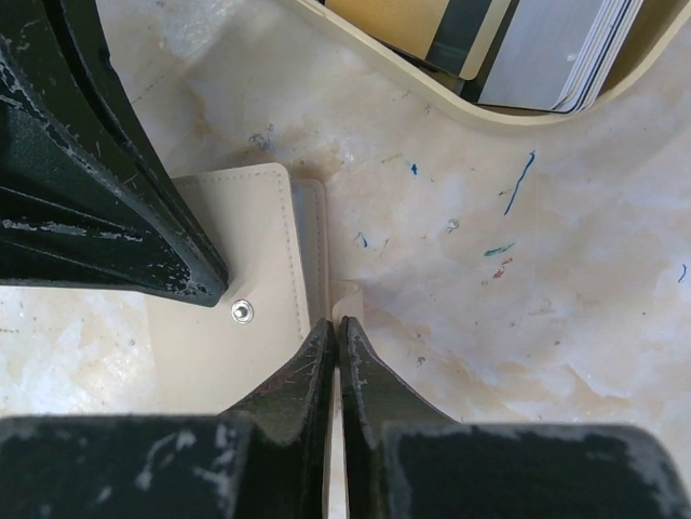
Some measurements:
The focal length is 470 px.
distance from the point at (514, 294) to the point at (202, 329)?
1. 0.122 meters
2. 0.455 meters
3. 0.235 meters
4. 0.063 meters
1.
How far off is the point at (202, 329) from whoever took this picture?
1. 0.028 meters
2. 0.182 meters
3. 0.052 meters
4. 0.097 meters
2.
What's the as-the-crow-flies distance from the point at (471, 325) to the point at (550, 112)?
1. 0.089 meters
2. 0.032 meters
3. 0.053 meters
1.
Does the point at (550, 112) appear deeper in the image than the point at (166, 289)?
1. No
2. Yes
1.
